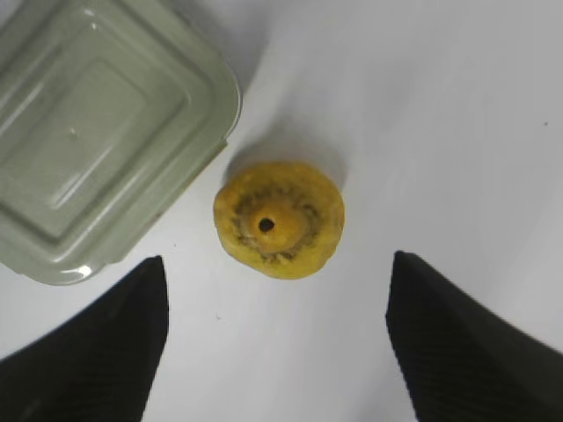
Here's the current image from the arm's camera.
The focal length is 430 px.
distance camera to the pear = 191 millimeters
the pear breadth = 71 millimeters
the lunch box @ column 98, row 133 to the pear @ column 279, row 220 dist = 93 millimeters
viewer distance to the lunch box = 200 millimeters
